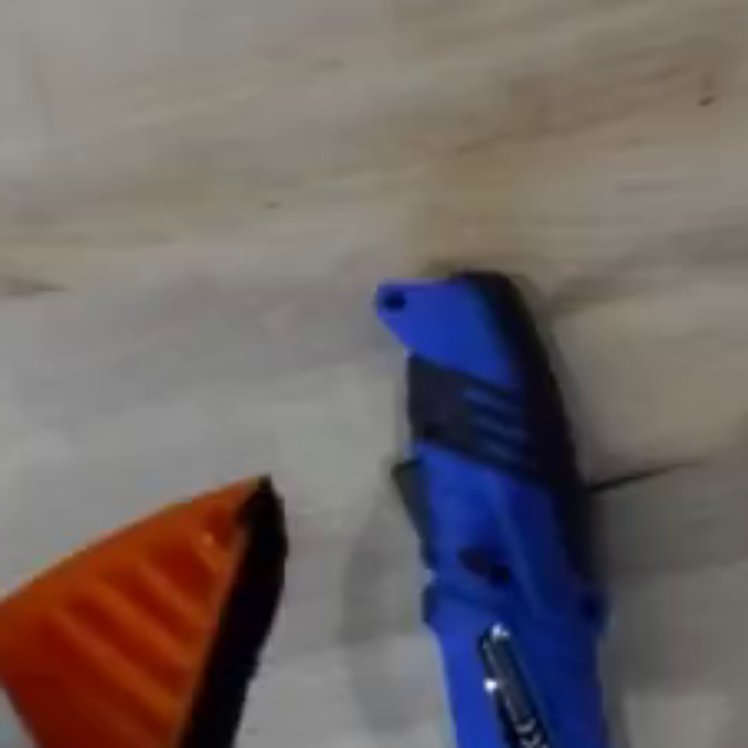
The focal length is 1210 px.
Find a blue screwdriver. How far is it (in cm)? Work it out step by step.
Pixel: (491, 484)
Opposite edges: (441, 648), (603, 613)
Apparent size = sqrt((603 - 441)**2 + (648 - 613)**2) = 166 px
Physical size ~ 5.0 cm
Depth = focal length * physical size / apparent size = 1210 * 5.0 / 166 = 36.4 cm
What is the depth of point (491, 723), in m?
0.354
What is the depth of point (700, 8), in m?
0.390
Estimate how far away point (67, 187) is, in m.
0.403
